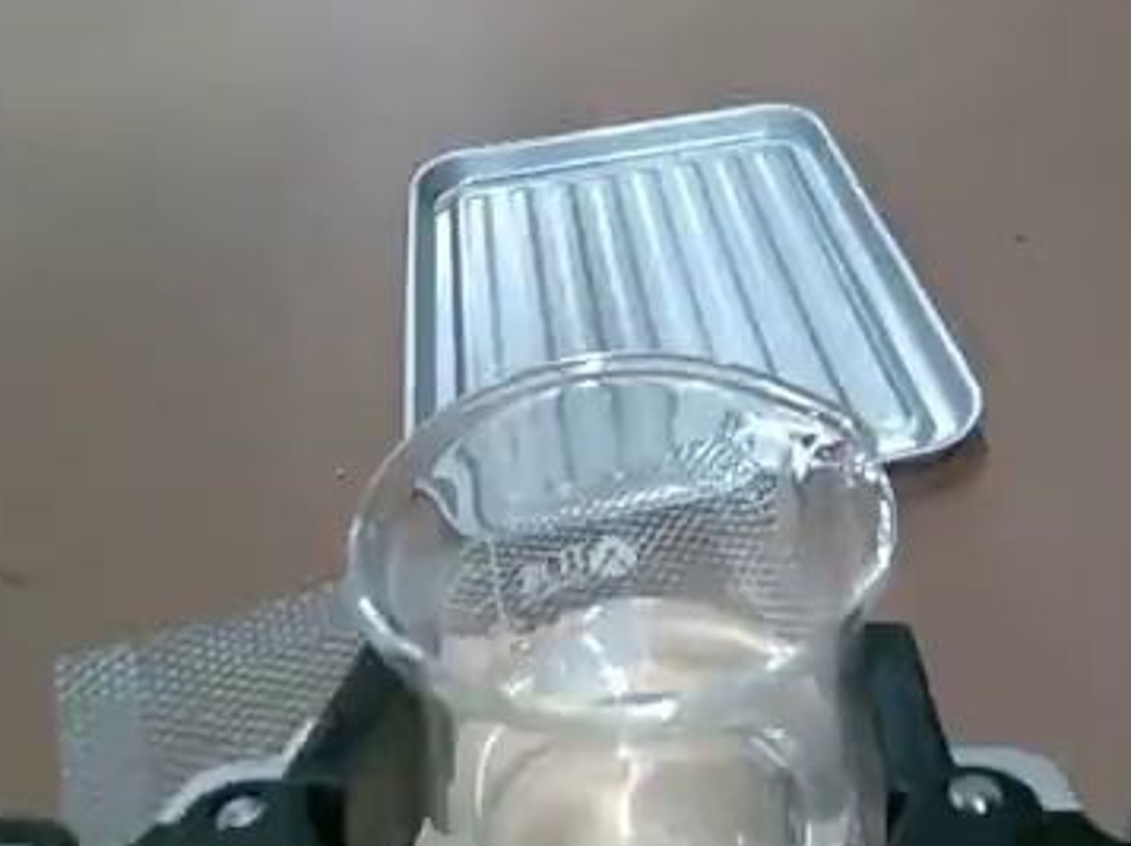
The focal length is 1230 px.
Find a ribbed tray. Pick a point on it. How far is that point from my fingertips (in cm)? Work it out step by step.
Where the fingertips would meet: pixel (649, 670), depth: about 15.6 cm
Ribbed tray: pixel (717, 236), depth: about 52.9 cm
Forward = object depth - fingertip depth = 52.9 - 15.6 = 37.3 cm
Right of the fingertips: about 0.9 cm
Down from the fingertips: about -5.6 cm
Distance = sqrt(forward^2 + right^2 + down^2) = sqrt(37.3^2 + 0.9^2 + (-5.6)^2) = 37.7 cm
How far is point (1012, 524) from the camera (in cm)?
39.0
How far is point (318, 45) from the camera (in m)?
0.75
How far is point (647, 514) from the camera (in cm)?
17.0
